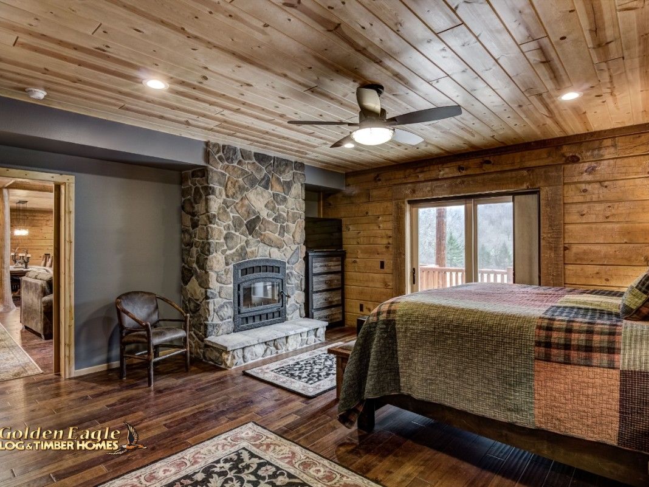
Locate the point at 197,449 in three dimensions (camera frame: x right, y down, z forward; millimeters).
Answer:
(-810, 1316, 2466)

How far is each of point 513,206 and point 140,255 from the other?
4.39 m

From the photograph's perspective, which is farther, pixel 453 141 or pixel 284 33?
pixel 453 141

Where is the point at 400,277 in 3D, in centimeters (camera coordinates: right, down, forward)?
(110, 49, 546)

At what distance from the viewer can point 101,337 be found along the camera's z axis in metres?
4.11

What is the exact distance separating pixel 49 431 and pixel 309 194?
463 cm

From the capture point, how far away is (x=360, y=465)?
7.36 ft

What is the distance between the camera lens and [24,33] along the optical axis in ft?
6.81

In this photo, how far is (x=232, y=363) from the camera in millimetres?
4101

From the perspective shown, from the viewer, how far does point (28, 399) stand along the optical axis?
3325 mm

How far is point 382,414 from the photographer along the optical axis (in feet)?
9.59

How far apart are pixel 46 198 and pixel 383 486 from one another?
380 inches

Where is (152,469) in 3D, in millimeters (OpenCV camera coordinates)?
(-1004, 1316, 2255)

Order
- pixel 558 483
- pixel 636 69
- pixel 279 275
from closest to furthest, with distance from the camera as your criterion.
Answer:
pixel 558 483 < pixel 636 69 < pixel 279 275

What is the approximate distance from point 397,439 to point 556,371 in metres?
1.17

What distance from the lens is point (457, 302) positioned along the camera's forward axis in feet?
7.96

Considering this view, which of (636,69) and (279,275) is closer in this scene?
(636,69)

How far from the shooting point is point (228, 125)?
3.70 meters

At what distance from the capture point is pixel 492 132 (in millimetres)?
3944

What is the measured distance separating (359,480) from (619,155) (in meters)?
3.90

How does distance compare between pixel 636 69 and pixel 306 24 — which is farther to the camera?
pixel 636 69

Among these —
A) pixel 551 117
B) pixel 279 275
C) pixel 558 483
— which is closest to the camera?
pixel 558 483

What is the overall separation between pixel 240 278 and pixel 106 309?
1.43 metres
